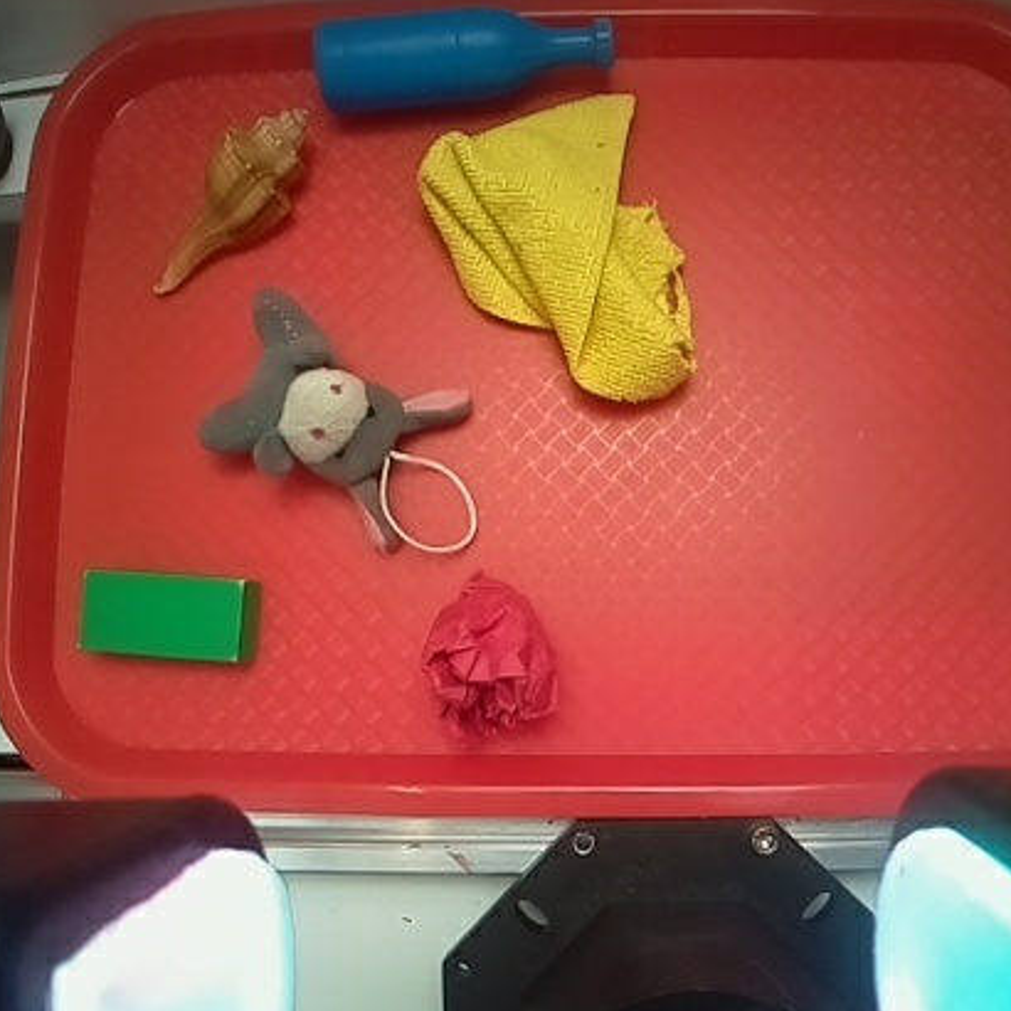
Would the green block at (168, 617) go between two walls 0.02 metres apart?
Nope
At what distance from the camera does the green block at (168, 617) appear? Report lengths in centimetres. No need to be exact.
30 centimetres
